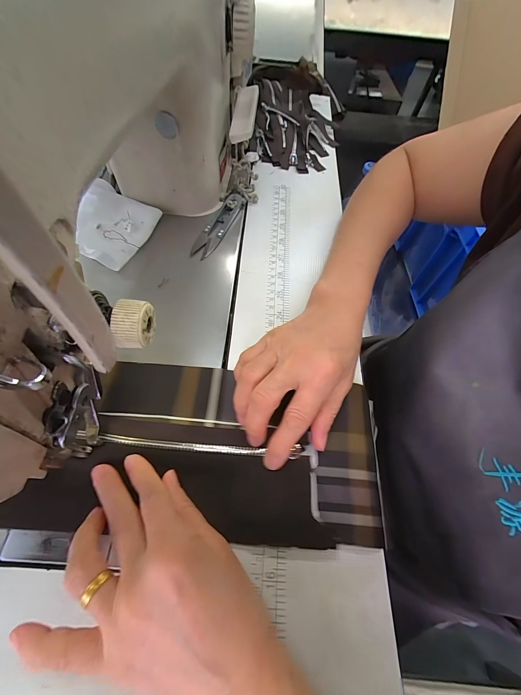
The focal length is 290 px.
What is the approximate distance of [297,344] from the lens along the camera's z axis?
0.679 ft

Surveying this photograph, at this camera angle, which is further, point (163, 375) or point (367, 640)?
point (163, 375)

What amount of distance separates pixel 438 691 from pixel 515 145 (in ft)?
3.04

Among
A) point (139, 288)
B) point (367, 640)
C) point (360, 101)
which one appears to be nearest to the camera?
point (367, 640)

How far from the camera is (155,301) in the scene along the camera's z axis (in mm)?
277

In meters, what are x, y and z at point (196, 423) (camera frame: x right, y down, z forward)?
(-0.049, 0.058, 0.220)

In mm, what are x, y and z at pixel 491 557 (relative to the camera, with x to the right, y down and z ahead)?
(129, 117, 160)

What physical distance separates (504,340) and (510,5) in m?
0.76

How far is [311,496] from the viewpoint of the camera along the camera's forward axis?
200mm

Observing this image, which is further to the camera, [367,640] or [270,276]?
[270,276]

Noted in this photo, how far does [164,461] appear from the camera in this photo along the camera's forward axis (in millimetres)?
203

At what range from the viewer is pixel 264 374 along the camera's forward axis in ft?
0.66

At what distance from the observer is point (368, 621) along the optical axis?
0.575 ft

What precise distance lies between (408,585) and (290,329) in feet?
1.02

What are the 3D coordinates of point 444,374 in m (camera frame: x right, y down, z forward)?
(0.132, 0.020, 0.206)

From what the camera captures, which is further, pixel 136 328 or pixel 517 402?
pixel 517 402

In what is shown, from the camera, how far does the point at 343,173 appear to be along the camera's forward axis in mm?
1180

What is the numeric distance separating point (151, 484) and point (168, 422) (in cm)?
4.8

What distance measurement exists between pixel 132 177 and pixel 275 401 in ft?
0.90

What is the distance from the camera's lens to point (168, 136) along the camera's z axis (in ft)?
0.86

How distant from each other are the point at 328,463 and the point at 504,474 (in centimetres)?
10.3

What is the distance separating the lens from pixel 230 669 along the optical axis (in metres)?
0.13

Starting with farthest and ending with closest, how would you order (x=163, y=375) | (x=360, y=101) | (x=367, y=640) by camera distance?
(x=360, y=101)
(x=163, y=375)
(x=367, y=640)
